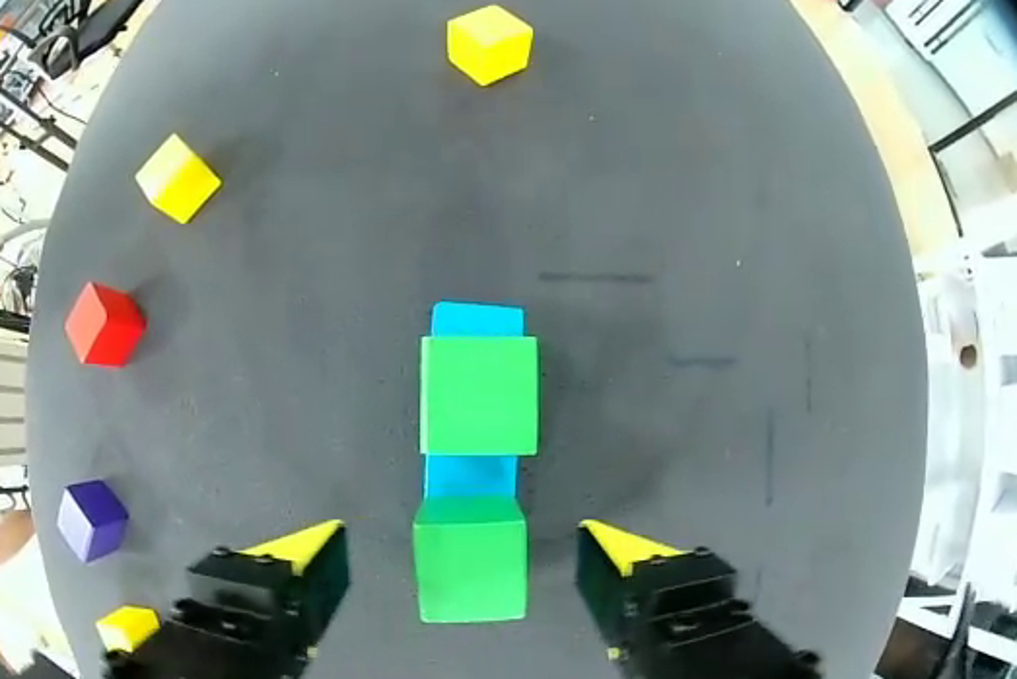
The physical width of the green cube located at (479, 380) comes out to 2.9 centimeters.
The distance between the lens and the green cube located at (479, 380) is 10.3 centimeters.
